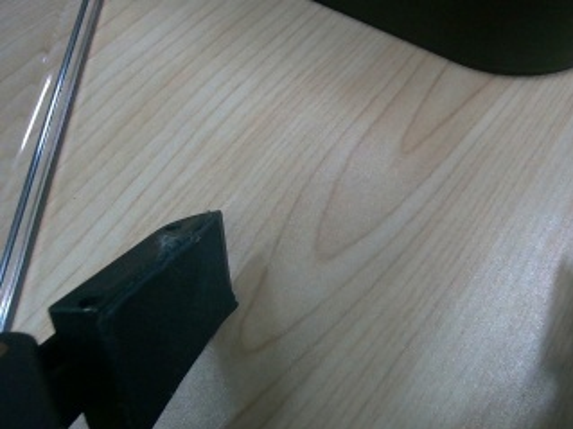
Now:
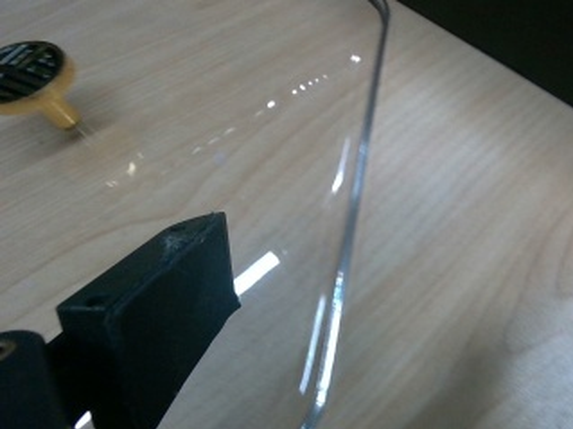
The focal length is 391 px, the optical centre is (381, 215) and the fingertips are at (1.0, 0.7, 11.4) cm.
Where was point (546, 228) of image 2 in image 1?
[306, 173]
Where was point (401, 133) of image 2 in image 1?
[120, 87]
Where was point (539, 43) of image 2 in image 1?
out of view
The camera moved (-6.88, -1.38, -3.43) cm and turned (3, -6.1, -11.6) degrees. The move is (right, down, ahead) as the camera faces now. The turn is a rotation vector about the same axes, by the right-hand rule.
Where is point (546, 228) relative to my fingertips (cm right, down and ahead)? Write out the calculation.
Match in image 1: (306, 173)
Lens distortion: small
Corrected for the turn = (306, 173) rotated by (-3, 6.1, 11.6) degrees = (356, 184)
Shift in x = 356 − 546 = -190 px
Pixels from centre = 356 − 381 = -25 px
Depth = (focal length × move right − pixels from centre × move ahead) ÷ shift = (391 × (-6.88) − (-25) × (-3.43)) ÷ (-190) = (-2690.08 − 85.75) ÷ (-190) = -2775.83 ÷ (-190) = 14.6 cm
Right of the camera = (x − centre x) × depth ÷ focal length = (546 − 381) × 14.6 ÷ 391 = 6.2 cm
Down from the camera = (y − centre y) × depth ÷ focal length = (228 − 215) × 14.6 ÷ 391 = 0.5 cm
Offset = (right, down, depth) − fingertips = (6.2, 0.5, 14.6) − (1.0, 0.7, 11.4) = (5.2, -0.2, 3.2) cm
Is that point where the fingertips would close? no
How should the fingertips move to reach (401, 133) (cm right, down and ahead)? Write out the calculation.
Match in image 1: (120, 87)
Lens distortion: small
Corrected for the turn = (120, 87) rotated by (-3, 6.1, 11.6) degrees = (206, 74)
Shift in x = 206 − 401 = -195 px
Pixels from centre = 206 − 381 = -175 px
Depth = (focal length × move right − pixels from centre × move ahead) ÷ shift = (391 × (-6.88) − (-175) × (-3.43)) ÷ (-195) = (-2690.08 − 600.25) ÷ (-195) = -3290.33 ÷ (-195) = 16.9 cm
Right of the camera = (x − centre x) × depth ÷ focal length = (401 − 381) × 16.9 ÷ 391 = 0.9 cm
Down from the camera = (y − centre y) × depth ÷ focal length = (133 − 215) × 16.9 ÷ 391 = -3.5 cm
Offset = (right, down, depth) − fingertips = (0.9, -3.5, 16.9) − (1.0, 0.7, 11.4) = (-0.1, -4.2, 5.5) cm
Is that point where the fingertips would close? no
